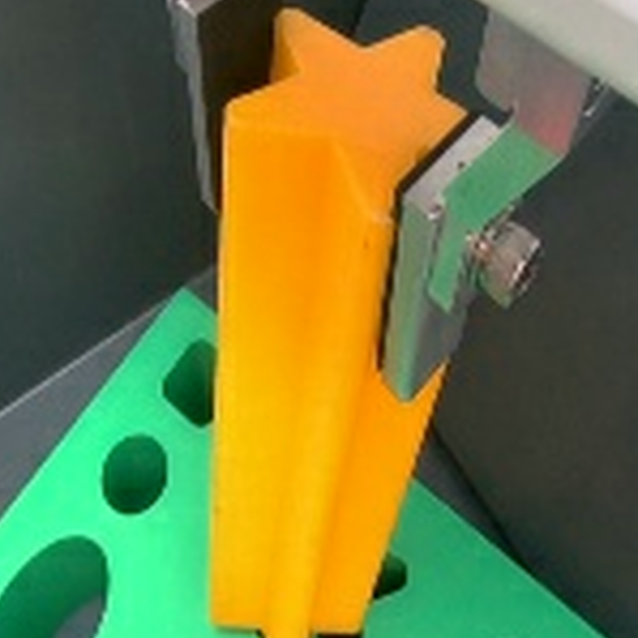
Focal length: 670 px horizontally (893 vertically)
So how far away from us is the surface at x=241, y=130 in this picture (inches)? 4.8 inches
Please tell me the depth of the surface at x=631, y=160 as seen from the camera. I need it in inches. 10.4 inches
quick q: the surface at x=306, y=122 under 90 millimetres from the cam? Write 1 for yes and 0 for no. 0
